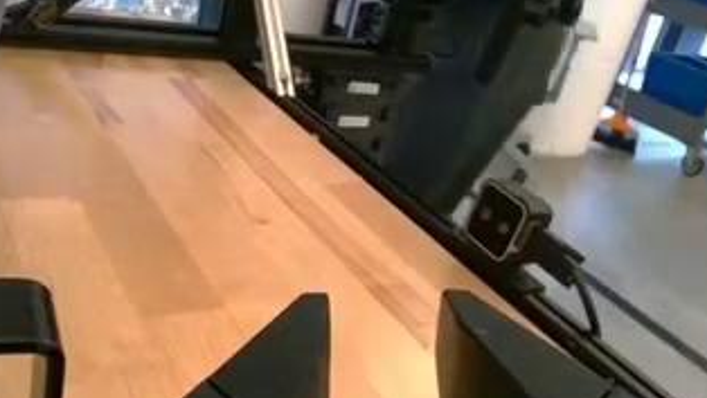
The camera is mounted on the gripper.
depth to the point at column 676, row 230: 322.5 cm
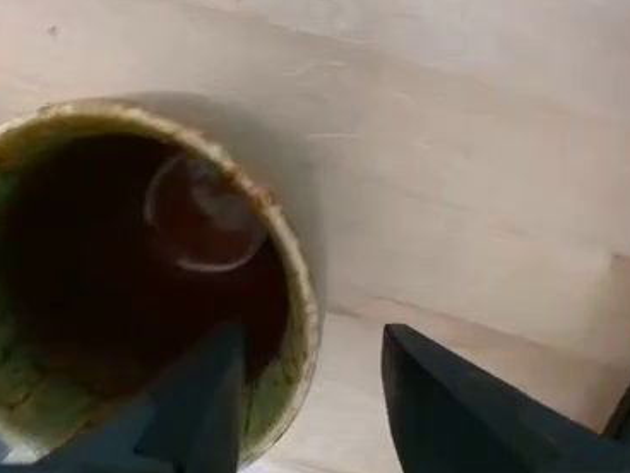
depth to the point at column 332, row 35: 21.2 cm
